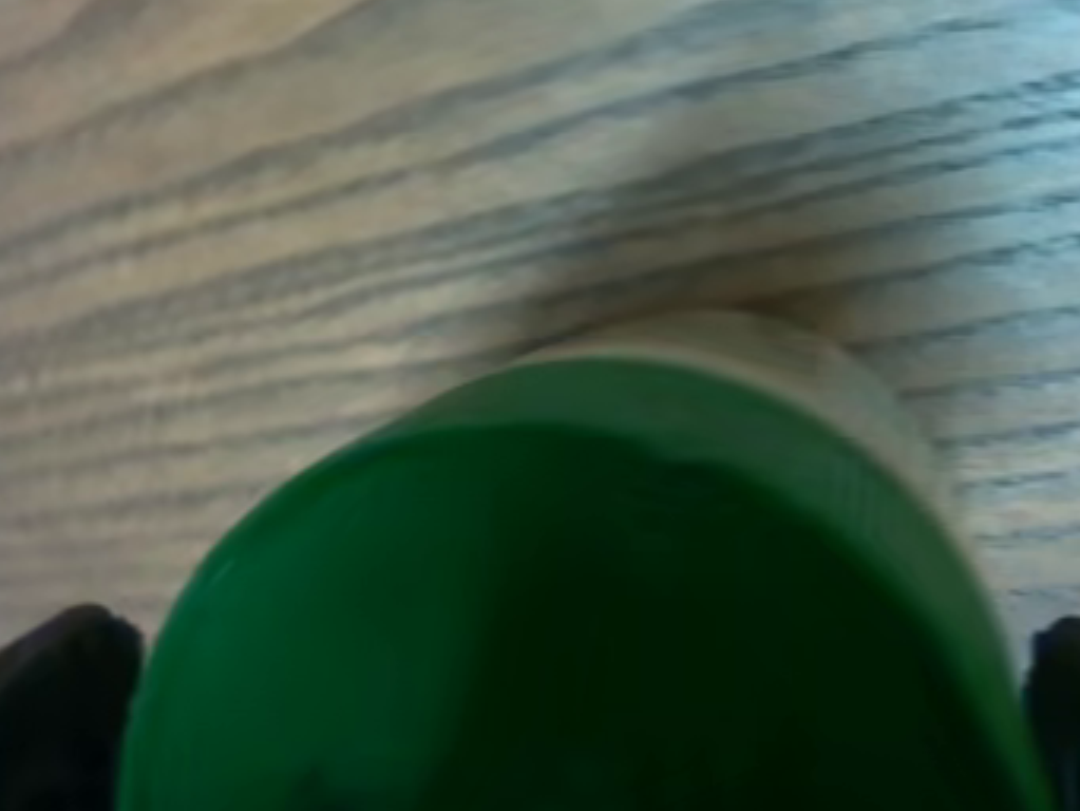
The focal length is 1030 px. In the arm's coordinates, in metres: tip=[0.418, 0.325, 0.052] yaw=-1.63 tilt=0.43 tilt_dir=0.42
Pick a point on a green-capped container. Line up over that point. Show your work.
Green-capped container: pixel (590, 632)
Where the gripper would land: (603, 670)
Offset right in the picture ≈ 0.003 m
Offset up in the picture ≈ 0.011 m
Picture right, in the arm's axes = (cos(yaw), sin(yaw)) = (cos(-1.63), sin(-1.63)) = (-0.059, -0.998)
Picture up, in the arm's axes = (-sin(yaw), cos(yaw)) = (0.998, -0.059)
Move = offset right × picture right + offset up × picture up = 0.003 × (-0.059, -0.998) + 0.011 × (0.998, -0.059) = (0.011, -0.004) m
Goal = tip + move = (0.418, 0.325) + (0.011, -0.004) = (0.429, 0.321) m
Distance to move = √(0.011² + (-0.004)²) = 0.012 m
Lined up before moving (within 0.02 m)? 0.012 < 0.02, so yes
